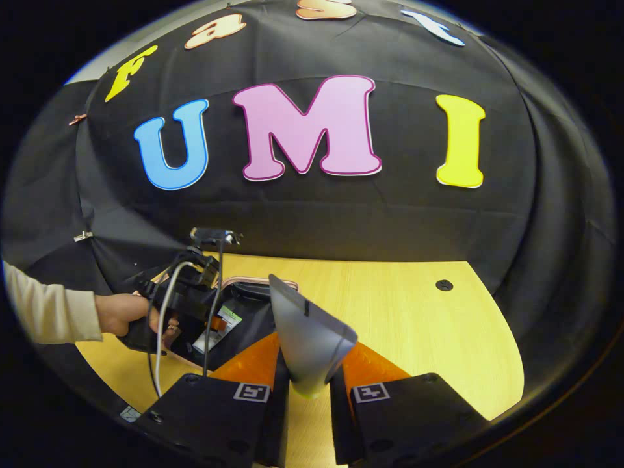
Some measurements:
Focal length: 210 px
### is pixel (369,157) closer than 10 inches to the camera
no

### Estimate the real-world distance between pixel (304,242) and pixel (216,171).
The vector from pixel (304,242) to pixel (216,171) has a length of 14.5 inches.

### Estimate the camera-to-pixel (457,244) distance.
The camera sees pixel (457,244) at a depth of 22.1 inches.

